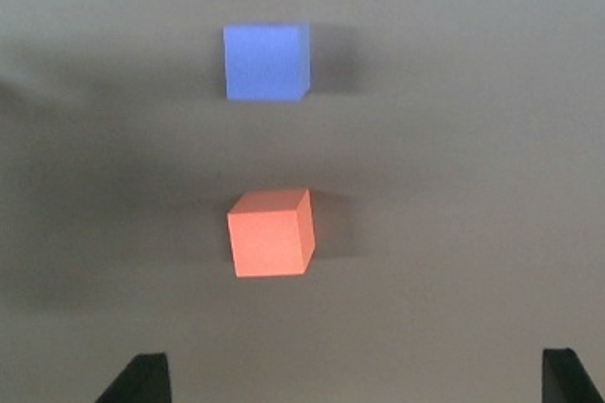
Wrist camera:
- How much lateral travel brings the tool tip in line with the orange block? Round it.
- Left by 10 cm
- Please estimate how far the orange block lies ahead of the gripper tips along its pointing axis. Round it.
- ~38 cm
